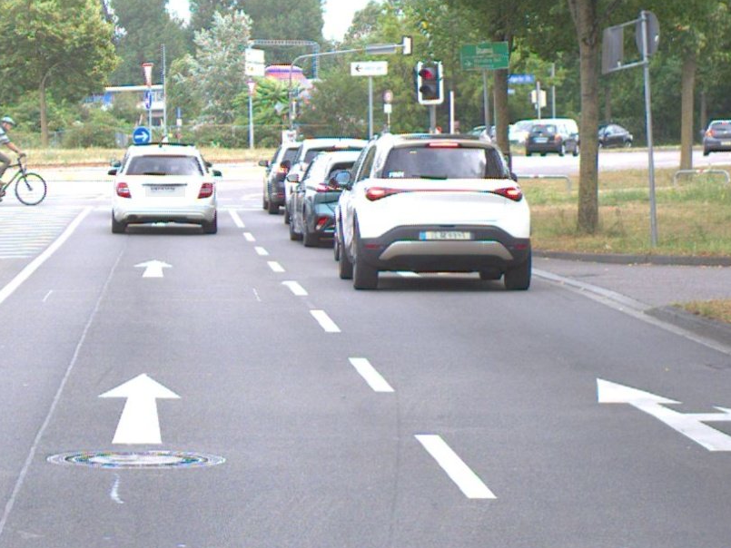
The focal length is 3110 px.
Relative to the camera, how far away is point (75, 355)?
22254mm

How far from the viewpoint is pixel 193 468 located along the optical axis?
48.0ft

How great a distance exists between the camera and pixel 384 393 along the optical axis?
19.4 metres

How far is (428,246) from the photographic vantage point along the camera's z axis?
31860 mm

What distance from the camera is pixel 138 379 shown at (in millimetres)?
20230

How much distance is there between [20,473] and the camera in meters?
14.4

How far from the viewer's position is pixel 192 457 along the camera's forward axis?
49.6 ft
